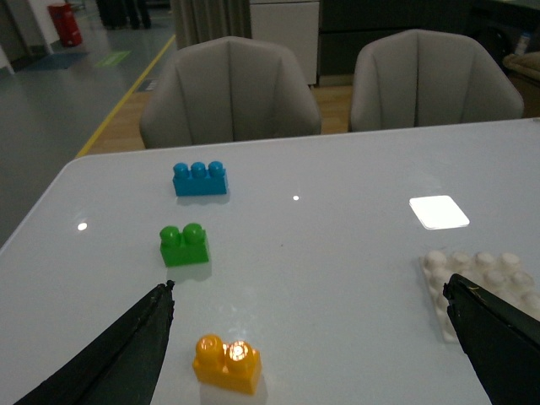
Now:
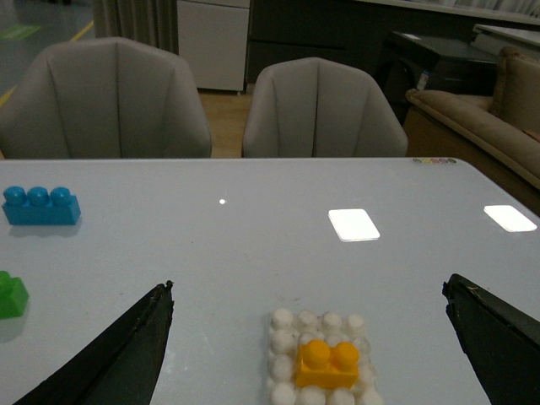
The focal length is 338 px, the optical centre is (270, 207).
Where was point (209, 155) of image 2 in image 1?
[319, 132]
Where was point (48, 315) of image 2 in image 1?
[228, 262]
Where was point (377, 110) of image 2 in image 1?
[485, 74]
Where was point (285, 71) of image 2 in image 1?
[385, 46]
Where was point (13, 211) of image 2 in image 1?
[181, 183]
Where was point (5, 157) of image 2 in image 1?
[147, 148]
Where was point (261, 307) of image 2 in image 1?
[410, 254]
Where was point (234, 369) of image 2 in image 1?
[400, 303]
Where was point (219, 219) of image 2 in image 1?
[348, 184]
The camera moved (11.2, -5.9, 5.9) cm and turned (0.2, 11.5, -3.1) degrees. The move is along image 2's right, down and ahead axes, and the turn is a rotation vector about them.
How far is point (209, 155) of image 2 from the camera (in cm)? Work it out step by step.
Match in image 1: (319, 132)
Lens distortion: small
Without the rotation = (319, 132) rotated by (-0.2, -11.5, 3.1) degrees = (255, 135)
Parallax in x = 255 - 209 = 46 px
Pixels from centre = 255 - 270 = -15 px
Depth = (focal length × move right - pixels from centre × move ahead) / parallax = (338 × 11.2 - (-15) × 5.9) / 46 = (3785.6 - (-88.5)) / 46 = 3874.1 / 46 = 84.2 cm
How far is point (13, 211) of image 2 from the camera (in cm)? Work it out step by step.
Match in image 1: (181, 183)
Lens distortion: small
Without the rotation = (181, 183) rotated by (-0.2, -11.5, 3.1) degrees = (105, 175)
Parallax in x = 105 - 13 = 92 px
Pixels from centre = 105 - 270 = -165 px
Depth = (focal length × move right - pixels from centre × move ahead) / parallax = (338 × 11.2 - (-165) × 5.9) / 92 = (3785.6 - (-973.5)) / 92 = 4759.1 / 92 = 51.7 cm
